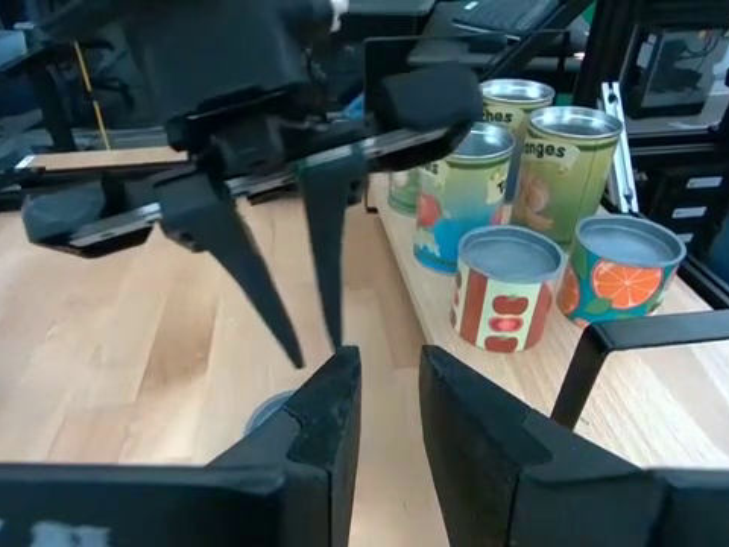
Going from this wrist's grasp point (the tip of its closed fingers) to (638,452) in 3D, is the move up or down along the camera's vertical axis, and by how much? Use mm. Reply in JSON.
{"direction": "down", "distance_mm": 74}

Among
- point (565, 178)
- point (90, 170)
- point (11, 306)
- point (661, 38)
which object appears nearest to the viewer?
point (565, 178)

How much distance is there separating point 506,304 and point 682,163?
0.500 m

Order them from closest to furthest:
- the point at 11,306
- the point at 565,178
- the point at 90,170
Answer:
the point at 565,178, the point at 11,306, the point at 90,170

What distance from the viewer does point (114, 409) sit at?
0.335 metres

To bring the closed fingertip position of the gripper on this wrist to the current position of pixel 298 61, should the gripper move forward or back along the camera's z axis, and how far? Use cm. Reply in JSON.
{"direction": "forward", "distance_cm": 4.6}

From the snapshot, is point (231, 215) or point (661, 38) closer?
point (231, 215)

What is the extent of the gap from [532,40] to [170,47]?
0.482 m

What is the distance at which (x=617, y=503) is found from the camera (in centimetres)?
4.2

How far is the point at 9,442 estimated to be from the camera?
1.020 feet

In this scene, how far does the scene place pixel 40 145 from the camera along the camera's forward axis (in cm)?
234.5

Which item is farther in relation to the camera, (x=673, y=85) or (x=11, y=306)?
(x=673, y=85)

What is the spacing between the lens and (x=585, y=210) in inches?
15.40

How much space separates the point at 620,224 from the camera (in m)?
0.335

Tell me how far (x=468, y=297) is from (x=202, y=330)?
0.725ft

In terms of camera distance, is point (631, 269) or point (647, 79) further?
point (647, 79)

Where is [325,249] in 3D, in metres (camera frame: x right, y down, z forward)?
(-0.016, -0.010, 0.202)

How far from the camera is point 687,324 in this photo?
14.3 centimetres

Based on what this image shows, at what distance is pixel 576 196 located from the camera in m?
0.381

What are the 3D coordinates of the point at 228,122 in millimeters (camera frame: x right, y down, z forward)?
(-52, -57, 184)

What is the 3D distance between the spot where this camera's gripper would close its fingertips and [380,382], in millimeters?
255

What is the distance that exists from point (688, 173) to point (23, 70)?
1.896 m

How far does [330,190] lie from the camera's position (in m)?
0.195

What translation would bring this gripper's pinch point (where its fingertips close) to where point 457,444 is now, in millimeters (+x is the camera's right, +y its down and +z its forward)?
(10, 7, -30)

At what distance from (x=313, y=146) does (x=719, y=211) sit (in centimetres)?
70.0

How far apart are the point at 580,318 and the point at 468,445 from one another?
292 millimetres

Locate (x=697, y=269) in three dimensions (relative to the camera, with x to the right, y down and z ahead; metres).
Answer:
(0.310, -0.003, 0.469)
